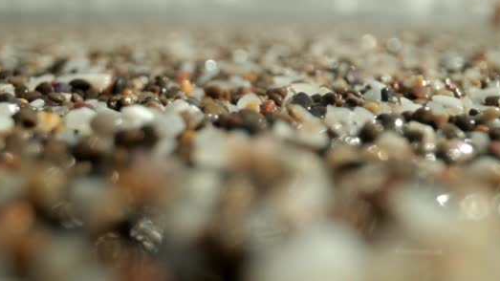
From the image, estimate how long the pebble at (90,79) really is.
Approx. 1.5 centimetres
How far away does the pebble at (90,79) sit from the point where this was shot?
Approx. 16.5 centimetres
